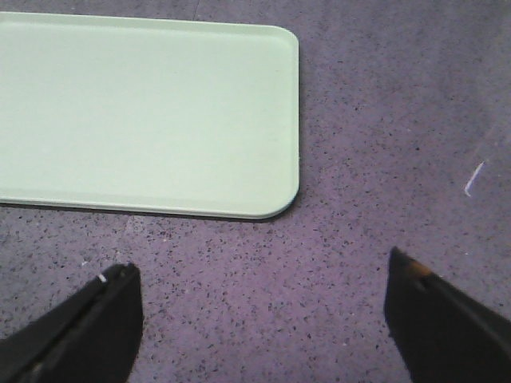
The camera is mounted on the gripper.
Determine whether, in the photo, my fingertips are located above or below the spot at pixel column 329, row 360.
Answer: above
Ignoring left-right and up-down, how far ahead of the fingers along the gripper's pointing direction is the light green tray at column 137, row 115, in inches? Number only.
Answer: 10.7
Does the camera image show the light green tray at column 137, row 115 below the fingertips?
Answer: no
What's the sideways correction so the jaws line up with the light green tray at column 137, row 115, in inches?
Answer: 4.5 left
